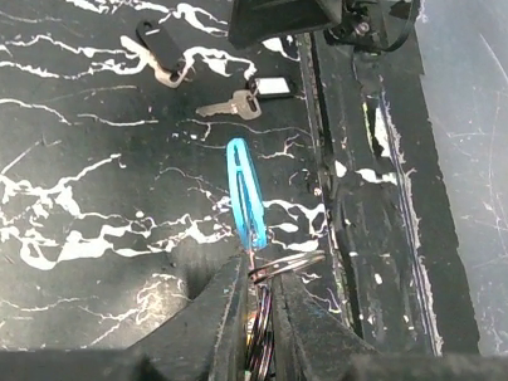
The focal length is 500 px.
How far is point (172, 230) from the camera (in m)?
0.329
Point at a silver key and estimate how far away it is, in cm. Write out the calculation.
Location: (242, 106)
Endpoints: (204, 105), (259, 105)
Size in pixels = 259 - 204 = 55 px
Real size: about 4.5 cm
Depth = focal length * real size / size in pixels = 500 * 4.5 / 55 = 40.9 cm
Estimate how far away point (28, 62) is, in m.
0.323
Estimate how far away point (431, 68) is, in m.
0.508
